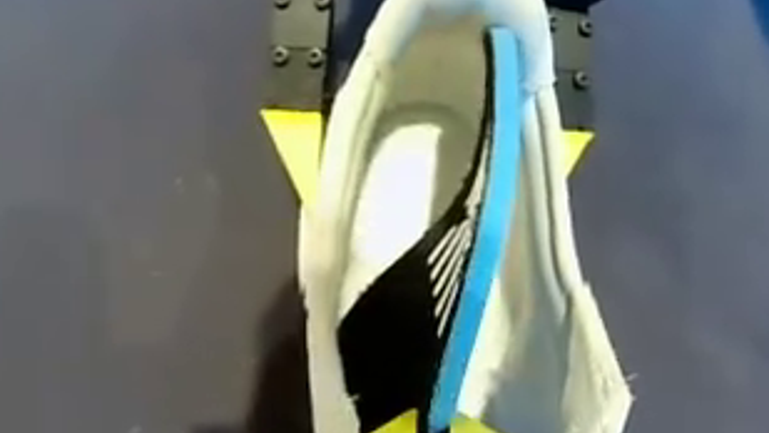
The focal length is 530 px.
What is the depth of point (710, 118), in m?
0.284
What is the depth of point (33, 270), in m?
0.189
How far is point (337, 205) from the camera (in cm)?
13.5
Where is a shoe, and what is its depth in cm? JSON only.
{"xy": [449, 299], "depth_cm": 10.8}
